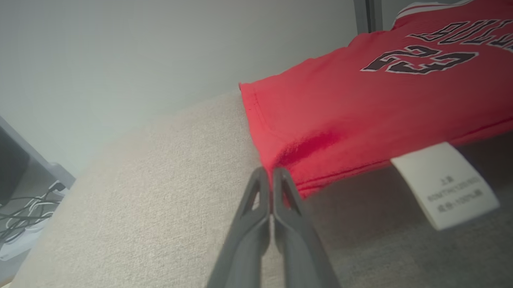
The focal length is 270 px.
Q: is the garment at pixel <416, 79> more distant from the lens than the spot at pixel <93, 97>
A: No.
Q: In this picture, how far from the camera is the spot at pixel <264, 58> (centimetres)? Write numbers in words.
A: Sixty-eight centimetres.
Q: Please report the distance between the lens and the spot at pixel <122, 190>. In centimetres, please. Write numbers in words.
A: Thirty centimetres.
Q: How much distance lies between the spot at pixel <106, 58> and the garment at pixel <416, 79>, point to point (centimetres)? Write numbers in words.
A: Sixty-eight centimetres.
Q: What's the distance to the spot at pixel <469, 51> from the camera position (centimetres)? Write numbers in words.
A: Twenty-three centimetres.
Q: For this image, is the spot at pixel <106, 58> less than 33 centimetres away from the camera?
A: No.
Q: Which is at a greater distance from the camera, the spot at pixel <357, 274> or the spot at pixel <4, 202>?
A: The spot at pixel <4, 202>.
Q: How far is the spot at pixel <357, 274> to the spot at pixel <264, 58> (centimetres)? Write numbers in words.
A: Sixty-two centimetres.
